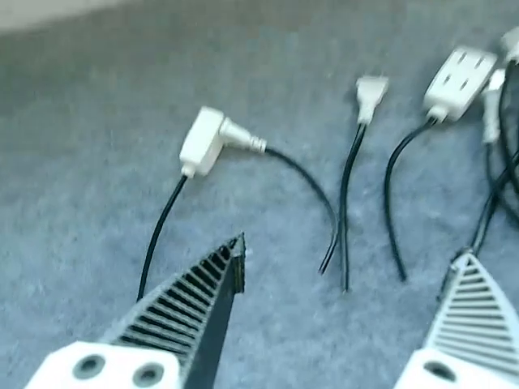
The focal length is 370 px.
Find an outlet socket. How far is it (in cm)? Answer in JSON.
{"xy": [461, 77], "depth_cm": 24.9}
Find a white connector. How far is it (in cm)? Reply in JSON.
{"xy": [203, 142], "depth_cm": 27.8}
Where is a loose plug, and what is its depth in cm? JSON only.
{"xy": [371, 92], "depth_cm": 27.4}
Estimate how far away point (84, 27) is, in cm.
41.7
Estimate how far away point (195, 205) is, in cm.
28.6
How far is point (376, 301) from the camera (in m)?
0.225
